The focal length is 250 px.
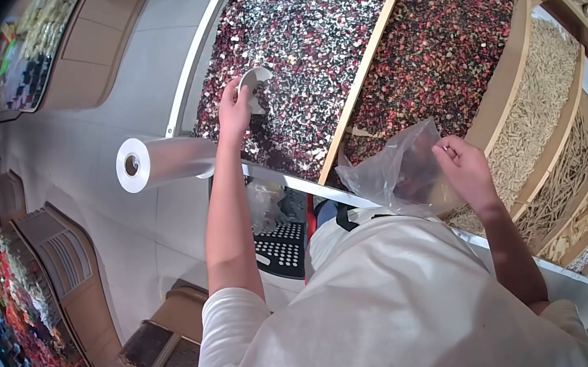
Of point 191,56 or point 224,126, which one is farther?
point 191,56

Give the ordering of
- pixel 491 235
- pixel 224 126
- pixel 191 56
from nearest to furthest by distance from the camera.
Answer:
pixel 491 235 → pixel 224 126 → pixel 191 56

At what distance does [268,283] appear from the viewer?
157.1 cm

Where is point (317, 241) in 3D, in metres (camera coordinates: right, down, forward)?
(0.052, 0.132, 0.555)

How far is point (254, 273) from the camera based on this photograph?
38.3cm

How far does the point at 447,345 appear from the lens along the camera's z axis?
16.2 centimetres

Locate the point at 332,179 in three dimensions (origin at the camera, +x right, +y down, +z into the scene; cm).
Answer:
(10.1, -1.1, 65.2)

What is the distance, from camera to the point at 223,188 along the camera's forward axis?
435 millimetres

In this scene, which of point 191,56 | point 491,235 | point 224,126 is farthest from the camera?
point 191,56

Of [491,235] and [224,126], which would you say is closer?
[491,235]

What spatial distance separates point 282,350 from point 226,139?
1.226ft

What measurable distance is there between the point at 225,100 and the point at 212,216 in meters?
0.239

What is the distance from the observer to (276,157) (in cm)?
62.5

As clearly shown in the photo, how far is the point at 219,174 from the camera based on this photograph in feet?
1.456

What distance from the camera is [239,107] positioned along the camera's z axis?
47.8cm

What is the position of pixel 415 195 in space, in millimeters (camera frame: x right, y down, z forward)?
(256, 21, 484)

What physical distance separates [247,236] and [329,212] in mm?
263

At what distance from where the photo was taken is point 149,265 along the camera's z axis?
1.734m

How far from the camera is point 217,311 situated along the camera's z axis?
0.926 feet

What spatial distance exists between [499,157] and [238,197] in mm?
563

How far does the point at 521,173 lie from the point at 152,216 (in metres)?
2.009

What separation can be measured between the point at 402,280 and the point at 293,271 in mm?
717
